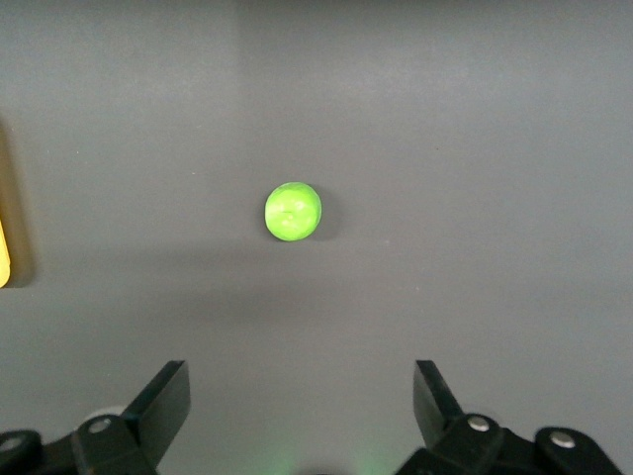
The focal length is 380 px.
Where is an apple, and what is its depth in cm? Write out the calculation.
Pixel: (293, 210)
Edges: (293, 182), (293, 240)
Span in the image = 240 - 182 = 58 px
Actual span ~ 7.5 cm
Distance = focal length * actual span / span in the image = 380 * 7.5 / 58 = 49.1 cm
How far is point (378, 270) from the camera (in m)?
0.566
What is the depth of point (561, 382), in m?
0.607
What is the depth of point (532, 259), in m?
0.555
